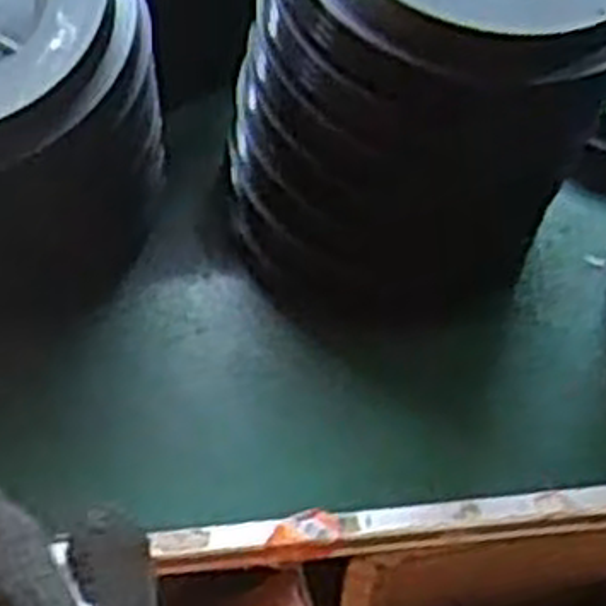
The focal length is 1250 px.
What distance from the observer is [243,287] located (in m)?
0.484

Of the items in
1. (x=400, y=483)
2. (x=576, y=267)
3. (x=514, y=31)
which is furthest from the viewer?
(x=576, y=267)

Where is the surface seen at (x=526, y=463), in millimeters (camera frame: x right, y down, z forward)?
(80, 57, 452)

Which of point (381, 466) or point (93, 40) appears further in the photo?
point (381, 466)

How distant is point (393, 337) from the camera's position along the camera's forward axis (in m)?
0.476

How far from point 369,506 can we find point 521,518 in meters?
0.053

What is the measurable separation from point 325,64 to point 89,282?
0.133 metres

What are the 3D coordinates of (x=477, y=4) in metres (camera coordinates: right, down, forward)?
(0.051, -0.089, 0.377)

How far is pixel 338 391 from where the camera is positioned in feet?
1.527

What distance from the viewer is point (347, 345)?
474 millimetres

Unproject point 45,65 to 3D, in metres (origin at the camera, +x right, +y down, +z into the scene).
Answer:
(-0.080, -0.073, 0.382)

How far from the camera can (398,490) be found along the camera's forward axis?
44.5cm

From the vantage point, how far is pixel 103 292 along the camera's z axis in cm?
47.8

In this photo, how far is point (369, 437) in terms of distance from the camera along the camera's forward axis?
45.5 cm

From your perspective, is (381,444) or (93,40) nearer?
(93,40)

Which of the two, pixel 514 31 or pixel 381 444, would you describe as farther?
pixel 381 444

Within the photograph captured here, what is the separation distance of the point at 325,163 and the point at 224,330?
0.280 feet

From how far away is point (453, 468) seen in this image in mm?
448

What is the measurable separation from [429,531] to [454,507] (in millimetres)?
12

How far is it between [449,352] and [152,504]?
125mm

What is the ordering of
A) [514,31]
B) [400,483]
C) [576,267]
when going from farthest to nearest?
[576,267] > [400,483] > [514,31]

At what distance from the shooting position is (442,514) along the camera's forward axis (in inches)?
17.31

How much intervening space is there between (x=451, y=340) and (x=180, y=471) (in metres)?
0.114
